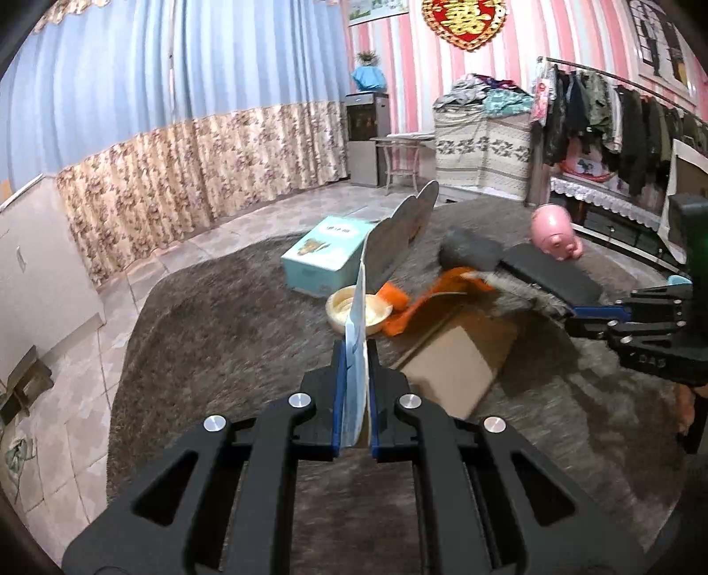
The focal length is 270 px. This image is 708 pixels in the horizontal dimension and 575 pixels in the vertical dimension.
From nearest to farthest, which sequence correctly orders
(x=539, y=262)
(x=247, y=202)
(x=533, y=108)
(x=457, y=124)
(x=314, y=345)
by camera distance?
1. (x=314, y=345)
2. (x=539, y=262)
3. (x=533, y=108)
4. (x=457, y=124)
5. (x=247, y=202)

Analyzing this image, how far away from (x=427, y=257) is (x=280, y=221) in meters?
1.84

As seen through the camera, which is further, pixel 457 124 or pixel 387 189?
pixel 387 189

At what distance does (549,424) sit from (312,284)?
26.8cm

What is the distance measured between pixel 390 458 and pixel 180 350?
0.836 ft

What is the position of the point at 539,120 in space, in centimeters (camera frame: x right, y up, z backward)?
(126.8, 110.1, -129.6)

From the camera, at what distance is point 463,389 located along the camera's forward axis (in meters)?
0.19

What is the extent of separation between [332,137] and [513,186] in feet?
6.14

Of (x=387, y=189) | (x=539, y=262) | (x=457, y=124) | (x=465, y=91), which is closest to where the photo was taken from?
(x=539, y=262)

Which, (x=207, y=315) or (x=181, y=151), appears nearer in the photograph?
(x=207, y=315)

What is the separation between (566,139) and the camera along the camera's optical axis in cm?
130.4

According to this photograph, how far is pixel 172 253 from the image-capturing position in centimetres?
172.0

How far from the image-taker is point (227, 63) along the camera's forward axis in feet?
4.98

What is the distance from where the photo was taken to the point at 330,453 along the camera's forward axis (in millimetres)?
62

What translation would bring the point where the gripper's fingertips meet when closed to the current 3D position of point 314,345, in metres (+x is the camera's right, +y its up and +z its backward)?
(-0.035, -0.024, -0.115)

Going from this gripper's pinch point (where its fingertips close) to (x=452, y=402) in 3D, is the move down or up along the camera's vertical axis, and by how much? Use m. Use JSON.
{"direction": "down", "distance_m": 0.056}

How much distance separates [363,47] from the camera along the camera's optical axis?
2.17 meters

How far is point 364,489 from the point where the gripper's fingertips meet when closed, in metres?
0.10

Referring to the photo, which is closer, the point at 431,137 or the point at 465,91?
the point at 465,91

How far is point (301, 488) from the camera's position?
0.13m

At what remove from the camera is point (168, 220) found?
1718mm

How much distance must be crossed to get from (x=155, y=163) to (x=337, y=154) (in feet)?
6.17

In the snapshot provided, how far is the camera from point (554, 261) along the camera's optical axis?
307 millimetres

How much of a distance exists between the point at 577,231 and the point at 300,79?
2.76m

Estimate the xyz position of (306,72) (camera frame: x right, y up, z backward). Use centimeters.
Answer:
(-46.0, 204.2, -206.2)

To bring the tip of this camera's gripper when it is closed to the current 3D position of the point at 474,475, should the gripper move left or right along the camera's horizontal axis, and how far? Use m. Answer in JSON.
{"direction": "right", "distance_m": 0.033}

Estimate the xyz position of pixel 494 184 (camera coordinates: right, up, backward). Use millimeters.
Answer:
(1067, 741, -1785)
